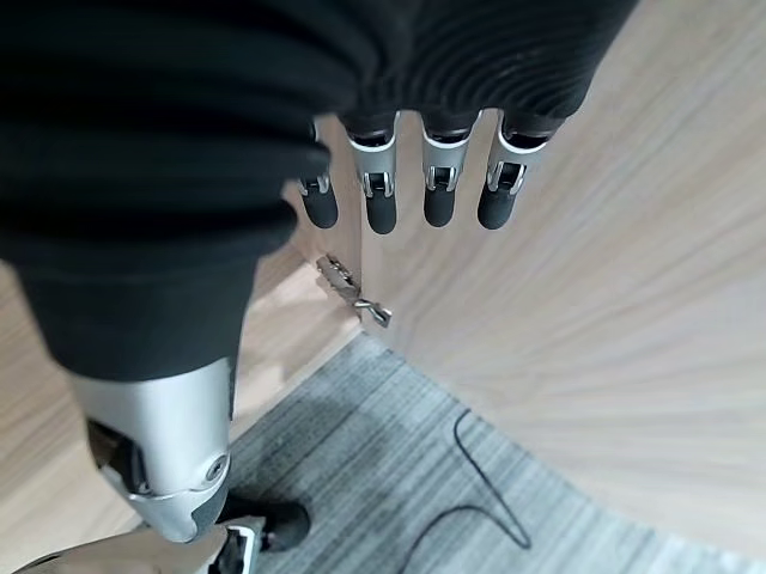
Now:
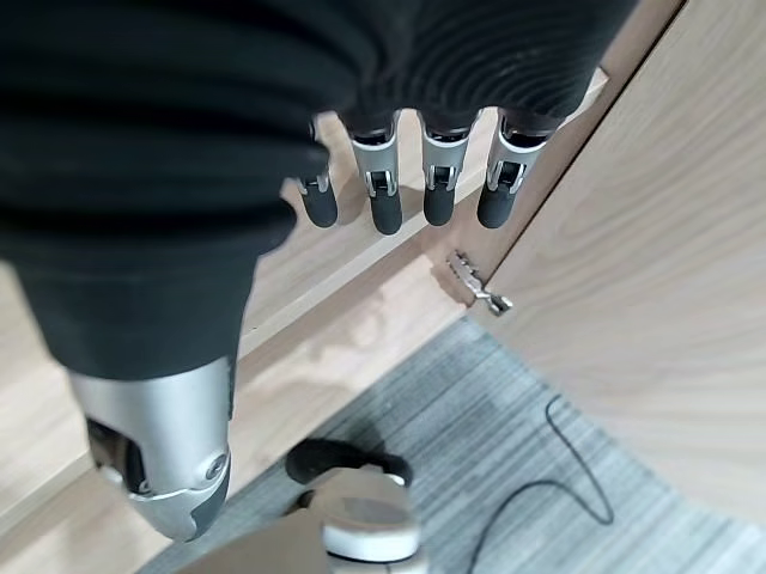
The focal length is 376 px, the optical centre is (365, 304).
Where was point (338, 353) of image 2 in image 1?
hidden
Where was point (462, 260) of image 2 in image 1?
[334, 265]
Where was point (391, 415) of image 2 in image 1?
[284, 452]
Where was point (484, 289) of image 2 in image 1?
[360, 297]
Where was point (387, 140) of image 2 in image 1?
on the gripper
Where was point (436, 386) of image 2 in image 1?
[336, 412]
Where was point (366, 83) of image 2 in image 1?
on the gripper
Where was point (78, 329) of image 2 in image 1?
on the gripper
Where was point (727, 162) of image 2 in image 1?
hidden
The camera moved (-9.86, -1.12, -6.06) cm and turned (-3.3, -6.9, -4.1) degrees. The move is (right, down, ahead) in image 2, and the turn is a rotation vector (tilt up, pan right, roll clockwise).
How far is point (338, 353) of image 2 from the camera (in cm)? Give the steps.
Match in image 1: hidden, so can't triangulate
Estimated depth ≈ 52.5 cm
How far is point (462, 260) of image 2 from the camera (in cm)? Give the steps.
Match in image 1: (334, 265)
Lens distortion: small
Corrected for the turn = (334, 265) rotated by (3.3, 6.9, 4.1) degrees = (383, 243)
Disparity in x = 383 - 462 = -79 px
Pixels from centre = 383 - 365 = 18 px
Depth = (focal length · move right - pixels from centre · move ahead) / disparity = (376 · (-9.86) - 18 · (-6.06)) / (-79) = (-3707.36 - (-109.08)) / (-79) = -3598.28 / (-79) = 45.5 cm
